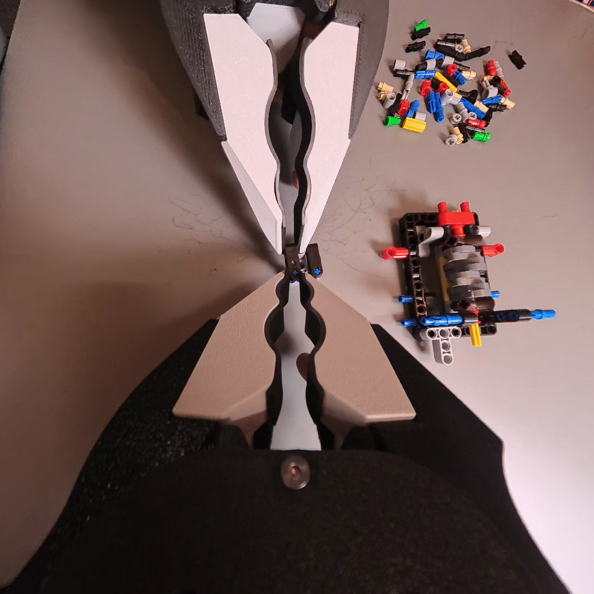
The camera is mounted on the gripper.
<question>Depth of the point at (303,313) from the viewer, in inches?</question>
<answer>Relative to the camera, the point at (303,313) sits at a depth of 6.6 in.</answer>
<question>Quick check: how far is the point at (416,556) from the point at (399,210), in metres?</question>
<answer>The actual distance between the point at (416,556) and the point at (399,210) is close to 0.192 m.</answer>
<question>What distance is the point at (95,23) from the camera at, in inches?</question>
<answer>The point at (95,23) is at a depth of 7.6 in.</answer>
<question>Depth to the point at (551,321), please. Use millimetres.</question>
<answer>The point at (551,321) is at a depth of 182 mm.</answer>
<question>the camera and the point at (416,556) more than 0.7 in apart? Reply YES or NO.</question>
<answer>YES</answer>
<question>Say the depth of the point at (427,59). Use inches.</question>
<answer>From where the picture was taken, the point at (427,59) is about 8.3 in away.</answer>
